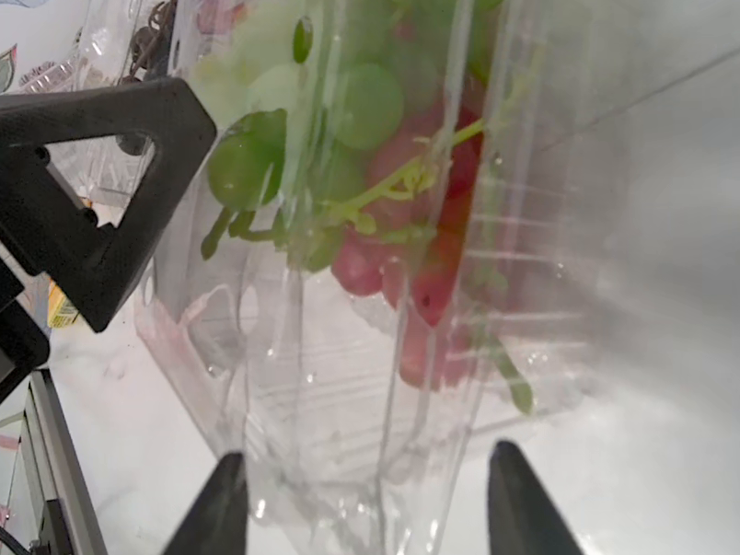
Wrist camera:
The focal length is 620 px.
Does point [601, 494] appear deeper in the image than point [732, 194]?
Yep.
Does point [738, 481] appear deeper in the image than point [577, 474]?
Nope.
What's the camera's distance to point [707, 377] in mm? A rough figure will do. Just the number.
127
How far does the camera sit from point [692, 168] in mm? A rough figure will do. Just the number.
127
Say how far point [732, 194] is from point [738, 481]. Report lengths in mm. A rough figure will do. Just the number.
49
what is distance of point [690, 41] to the camera
Report lengths in mm. A rough figure will do. Just the number.
125
Measure the straight-line distance from point [692, 168] to point [690, 41]. Report lengths in mm. A rough figure will do. Just the number.
25
